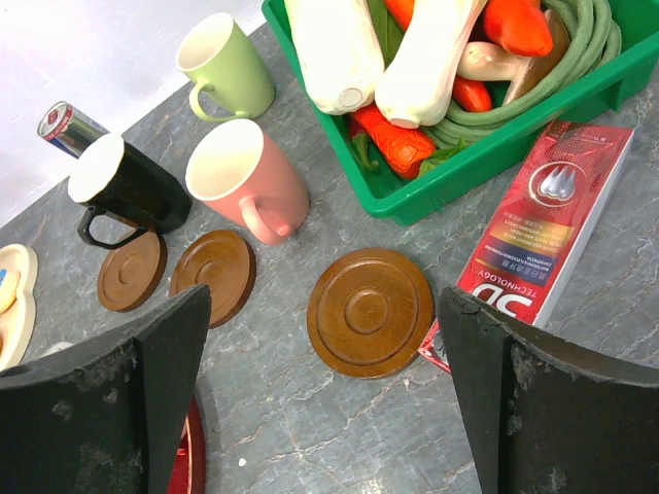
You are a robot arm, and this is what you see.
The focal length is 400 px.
Input: With x growing to the right, is centre_x minus the wooden coaster at (134, 268)'s x greater than zero? Return JSON.
Output: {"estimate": "yes"}
Input: Which half of the photo would you search to find the wooden coaster at (134, 268), right or left? Return JSON.
Output: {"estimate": "left"}
